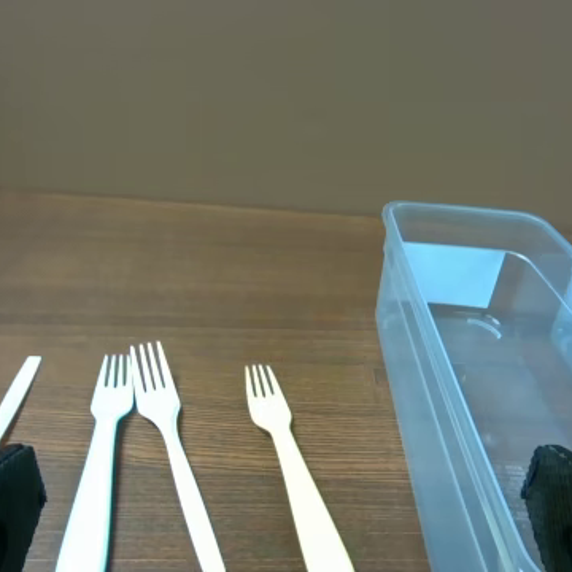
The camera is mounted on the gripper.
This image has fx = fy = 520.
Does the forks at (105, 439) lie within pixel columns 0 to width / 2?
Yes.
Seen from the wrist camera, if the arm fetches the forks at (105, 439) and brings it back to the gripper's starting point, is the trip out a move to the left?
Yes.
